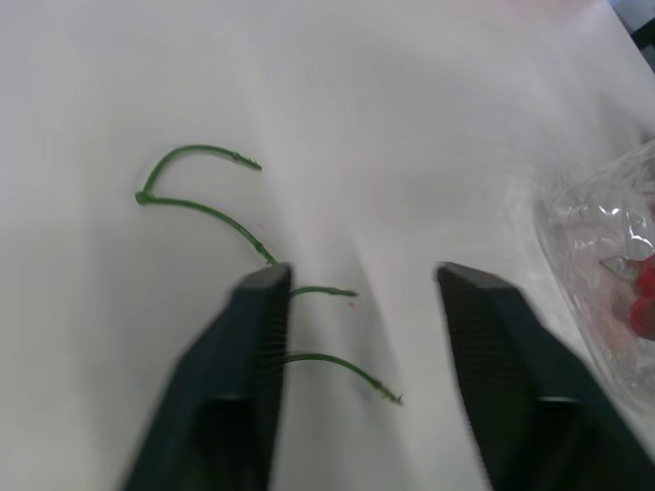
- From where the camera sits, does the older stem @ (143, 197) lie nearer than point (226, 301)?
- no
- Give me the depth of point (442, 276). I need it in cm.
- 9.3 cm
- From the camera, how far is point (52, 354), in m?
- 0.088 m
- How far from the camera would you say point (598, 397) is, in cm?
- 6.0 cm
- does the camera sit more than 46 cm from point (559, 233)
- no
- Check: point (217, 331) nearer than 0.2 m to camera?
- yes
